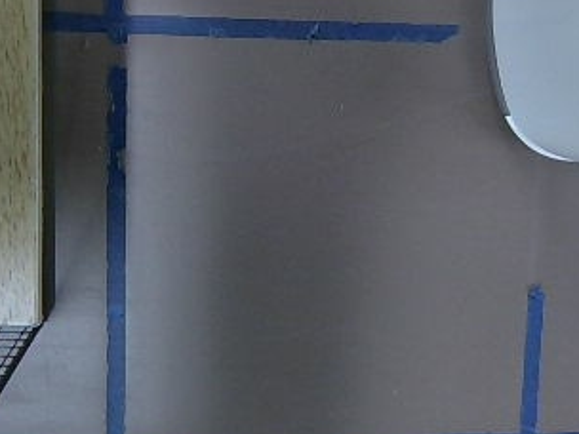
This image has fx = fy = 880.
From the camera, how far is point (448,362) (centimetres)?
51 centimetres.
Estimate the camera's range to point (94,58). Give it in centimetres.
46 centimetres.
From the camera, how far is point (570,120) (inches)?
16 inches.
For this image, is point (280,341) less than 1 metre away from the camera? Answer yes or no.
Yes.
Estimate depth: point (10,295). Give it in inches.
19 inches.
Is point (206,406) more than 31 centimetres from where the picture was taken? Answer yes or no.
Yes.
